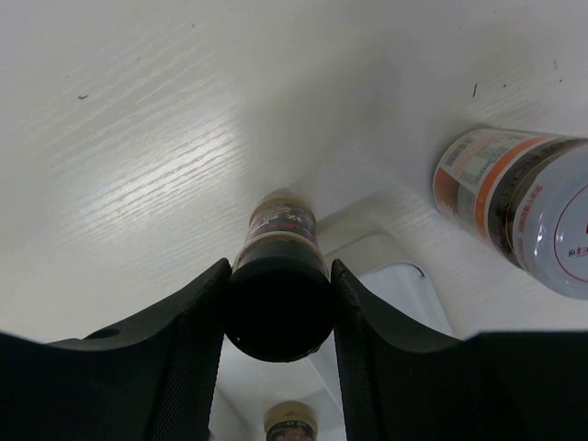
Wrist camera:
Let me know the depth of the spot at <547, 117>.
21.2 cm
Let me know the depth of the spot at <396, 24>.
19.3 cm
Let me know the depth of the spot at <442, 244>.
23.5 cm
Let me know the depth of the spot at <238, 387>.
26.0 cm
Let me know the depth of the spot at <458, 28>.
19.5 cm
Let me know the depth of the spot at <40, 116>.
20.0 cm
